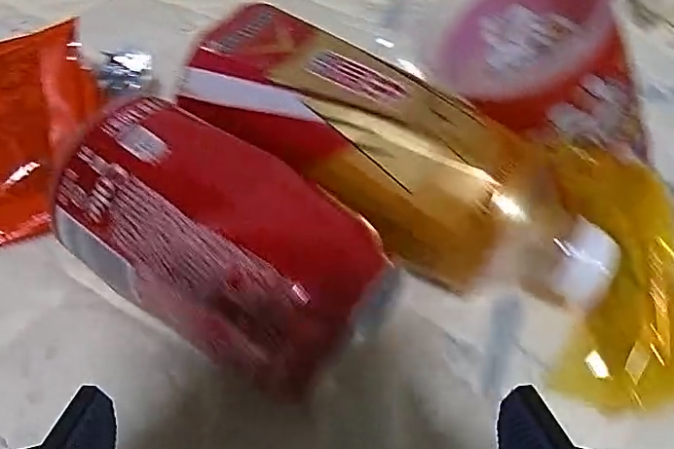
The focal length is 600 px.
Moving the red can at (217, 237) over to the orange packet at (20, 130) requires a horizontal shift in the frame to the left.
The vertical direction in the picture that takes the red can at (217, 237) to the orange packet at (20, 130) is up.
